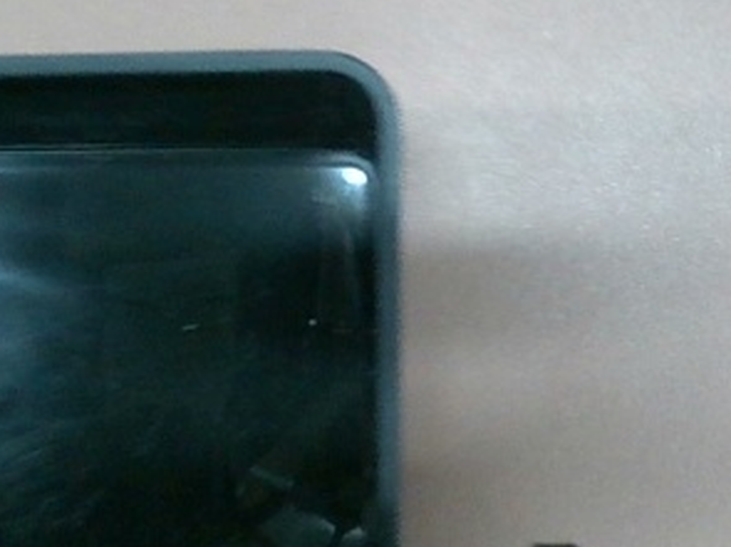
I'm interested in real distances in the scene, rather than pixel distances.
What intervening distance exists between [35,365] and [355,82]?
0.135m

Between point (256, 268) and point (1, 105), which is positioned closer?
point (1, 105)

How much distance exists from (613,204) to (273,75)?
134 millimetres

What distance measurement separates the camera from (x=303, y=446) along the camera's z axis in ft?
0.892

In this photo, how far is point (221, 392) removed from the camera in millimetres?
271

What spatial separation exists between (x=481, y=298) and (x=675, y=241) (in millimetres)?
60

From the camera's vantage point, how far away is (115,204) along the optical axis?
0.271 m

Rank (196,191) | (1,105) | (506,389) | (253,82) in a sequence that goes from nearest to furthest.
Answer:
(253,82)
(1,105)
(196,191)
(506,389)

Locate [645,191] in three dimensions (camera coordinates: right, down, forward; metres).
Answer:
(0.083, -0.024, 0.282)

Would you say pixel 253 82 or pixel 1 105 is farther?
pixel 1 105

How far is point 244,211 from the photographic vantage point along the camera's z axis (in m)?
0.268

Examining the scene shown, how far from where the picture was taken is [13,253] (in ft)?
0.902

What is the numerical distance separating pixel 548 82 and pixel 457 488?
125 millimetres

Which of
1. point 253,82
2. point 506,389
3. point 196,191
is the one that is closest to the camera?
point 253,82

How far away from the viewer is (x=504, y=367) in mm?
289

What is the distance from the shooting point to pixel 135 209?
0.886 ft

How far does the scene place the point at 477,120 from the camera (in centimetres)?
28.5

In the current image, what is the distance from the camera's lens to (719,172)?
0.279 m

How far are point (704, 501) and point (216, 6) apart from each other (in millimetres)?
209

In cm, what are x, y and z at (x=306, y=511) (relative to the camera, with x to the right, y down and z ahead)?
(-1.7, 6.7, 27.3)

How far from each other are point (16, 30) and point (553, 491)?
0.714 ft

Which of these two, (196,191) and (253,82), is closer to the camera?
(253,82)

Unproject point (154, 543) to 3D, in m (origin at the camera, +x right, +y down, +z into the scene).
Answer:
(-0.060, 0.076, 0.276)
